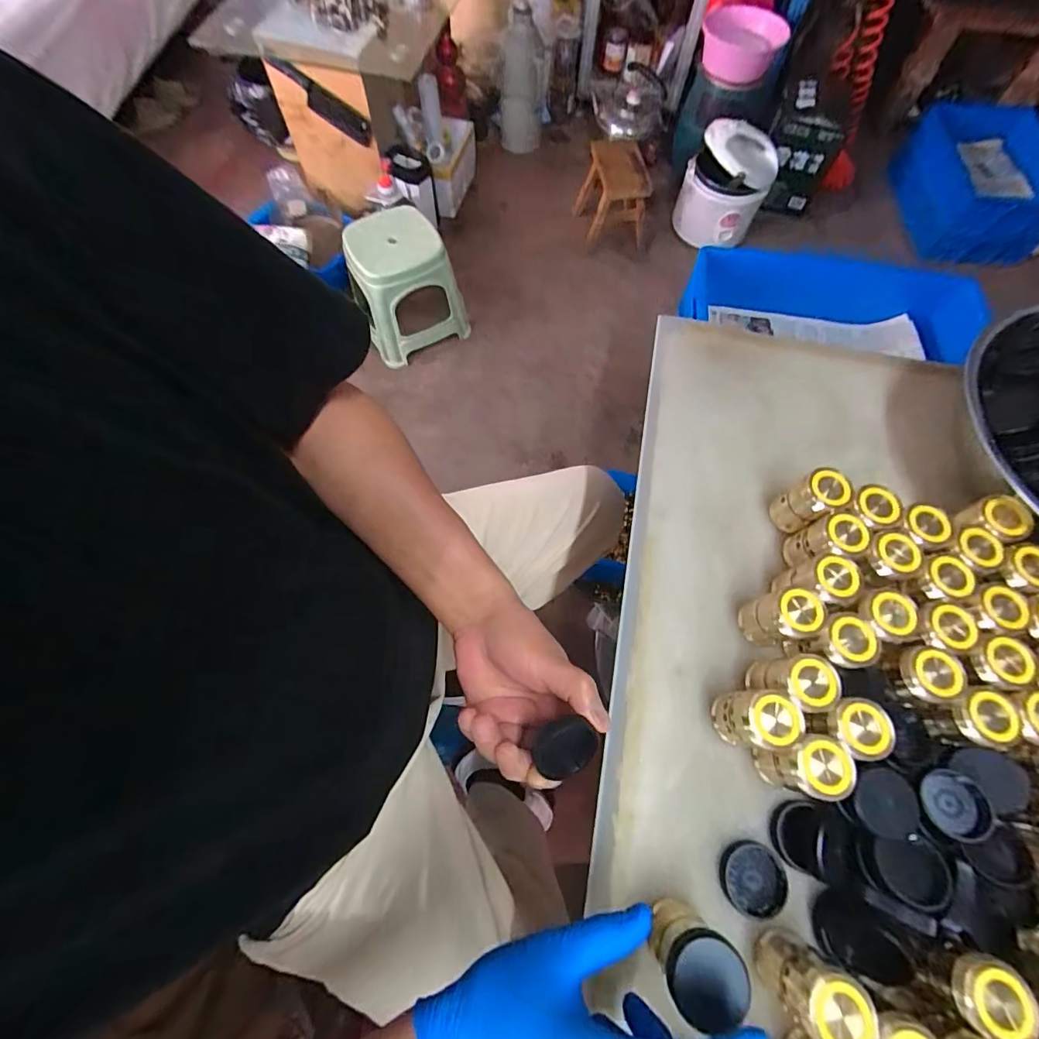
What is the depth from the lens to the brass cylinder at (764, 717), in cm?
34.1
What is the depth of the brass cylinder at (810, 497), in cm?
40.7
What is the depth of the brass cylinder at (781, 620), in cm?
37.0
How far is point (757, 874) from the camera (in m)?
0.322
